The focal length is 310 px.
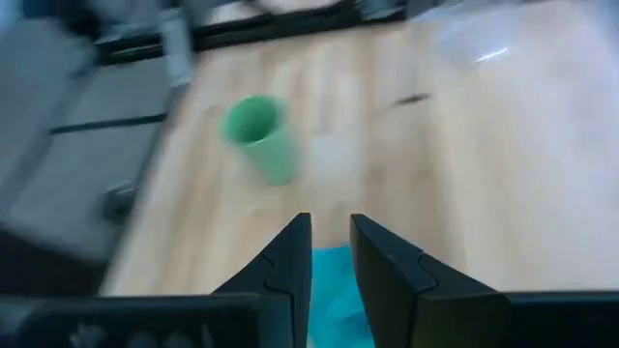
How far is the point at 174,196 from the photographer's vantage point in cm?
50.9

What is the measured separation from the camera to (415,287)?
0.062 metres

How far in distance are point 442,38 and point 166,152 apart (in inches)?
18.71

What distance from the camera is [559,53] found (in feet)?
1.066

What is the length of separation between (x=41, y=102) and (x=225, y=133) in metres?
2.659

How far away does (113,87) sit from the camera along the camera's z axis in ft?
7.201

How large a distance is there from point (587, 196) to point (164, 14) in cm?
73.7

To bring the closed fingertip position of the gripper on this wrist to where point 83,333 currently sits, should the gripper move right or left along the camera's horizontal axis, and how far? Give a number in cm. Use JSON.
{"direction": "left", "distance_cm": 3.6}

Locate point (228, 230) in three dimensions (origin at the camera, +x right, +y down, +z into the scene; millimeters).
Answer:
(-115, 84, 457)

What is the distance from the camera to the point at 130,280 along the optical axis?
0.443m

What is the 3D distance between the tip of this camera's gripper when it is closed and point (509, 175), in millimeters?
224

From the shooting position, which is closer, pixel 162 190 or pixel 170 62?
pixel 162 190

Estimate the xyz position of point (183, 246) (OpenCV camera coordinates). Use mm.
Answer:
(-181, 108, 456)

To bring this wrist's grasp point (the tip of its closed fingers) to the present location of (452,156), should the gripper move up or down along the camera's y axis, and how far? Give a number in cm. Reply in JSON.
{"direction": "up", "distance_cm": 3.4}

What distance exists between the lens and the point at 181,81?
66.7 cm

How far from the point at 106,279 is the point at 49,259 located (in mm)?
356

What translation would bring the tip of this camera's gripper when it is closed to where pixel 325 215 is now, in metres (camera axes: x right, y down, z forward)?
(0.014, 0.041, 0.331)

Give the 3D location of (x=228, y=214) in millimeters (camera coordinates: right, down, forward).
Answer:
(-118, 62, 472)

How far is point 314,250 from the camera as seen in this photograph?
1.262 feet

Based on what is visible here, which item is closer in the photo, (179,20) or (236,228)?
(236,228)

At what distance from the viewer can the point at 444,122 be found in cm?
30.8

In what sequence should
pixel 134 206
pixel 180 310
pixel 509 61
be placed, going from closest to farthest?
pixel 180 310, pixel 509 61, pixel 134 206

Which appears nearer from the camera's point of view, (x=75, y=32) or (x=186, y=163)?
(x=186, y=163)

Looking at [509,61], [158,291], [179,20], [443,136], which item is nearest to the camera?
[443,136]

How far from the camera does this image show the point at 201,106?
616 mm

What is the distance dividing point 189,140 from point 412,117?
0.391 m

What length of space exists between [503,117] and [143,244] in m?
0.493
